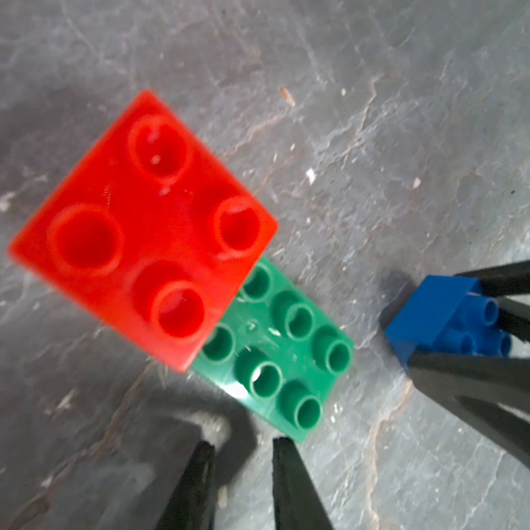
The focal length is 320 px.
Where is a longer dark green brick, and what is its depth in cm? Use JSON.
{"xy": [280, 347], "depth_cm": 8.2}
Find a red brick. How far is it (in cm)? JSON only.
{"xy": [142, 222], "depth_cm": 5.2}
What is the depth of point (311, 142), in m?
0.109
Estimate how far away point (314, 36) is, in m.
0.108
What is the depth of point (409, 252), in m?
0.131
